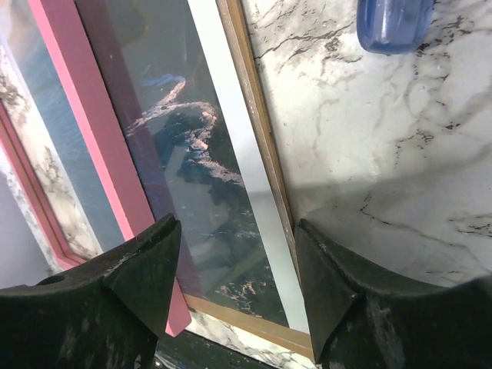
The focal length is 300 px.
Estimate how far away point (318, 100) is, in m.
0.121
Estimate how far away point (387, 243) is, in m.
0.124
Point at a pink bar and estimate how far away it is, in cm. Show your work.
Pixel: (57, 17)
Opposite edges: (77, 120), (112, 106)
Span in the image = sqrt((112 - 77)**2 + (120 - 106)**2) = 38 px
Real span ~ 2.6 cm
Depth = focal length * real span / span in the image = 300 * 2.6 / 38 = 20.5 cm
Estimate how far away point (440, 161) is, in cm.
10.1
